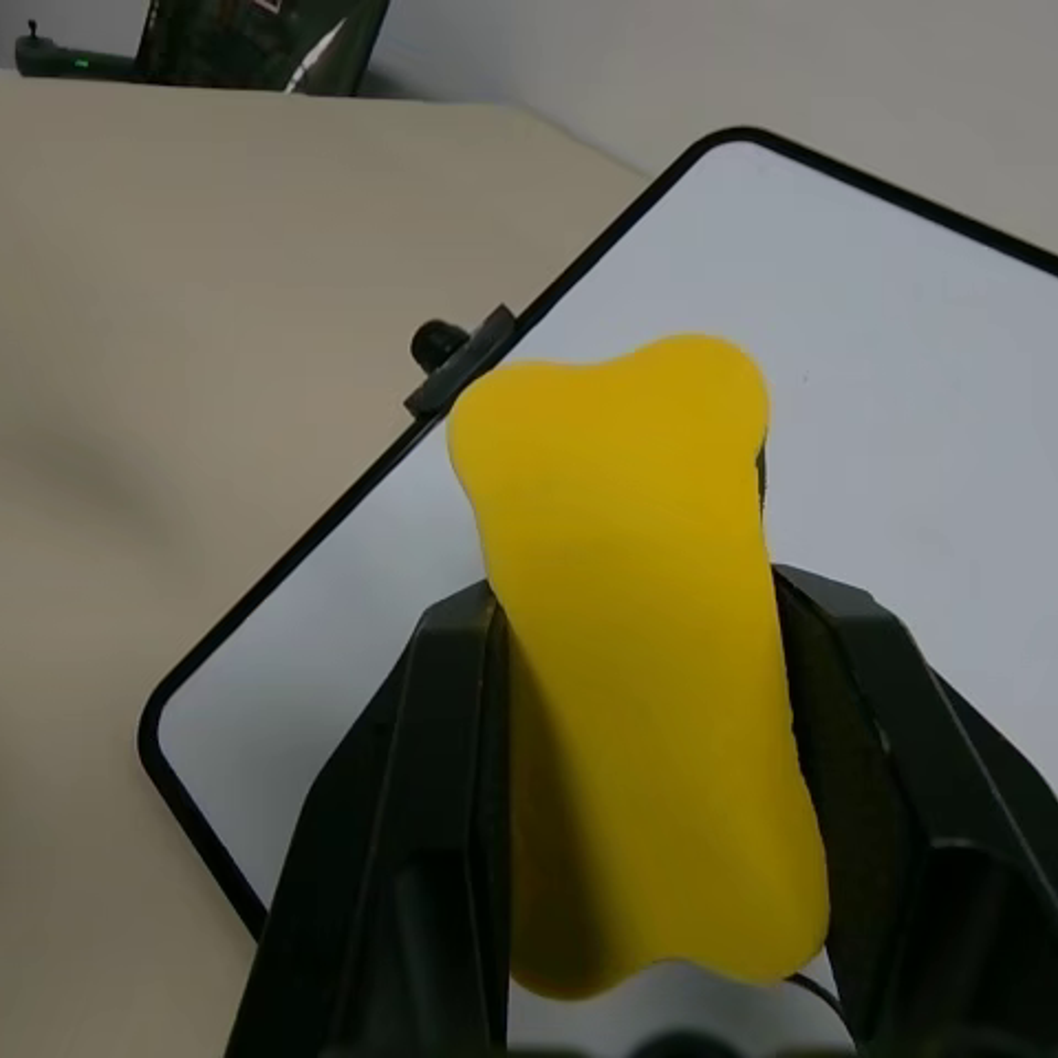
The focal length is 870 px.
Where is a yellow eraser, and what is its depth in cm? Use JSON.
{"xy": [664, 827], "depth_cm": 8.4}
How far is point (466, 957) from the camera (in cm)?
6.4
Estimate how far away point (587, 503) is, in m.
0.092
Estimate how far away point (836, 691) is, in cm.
7.8
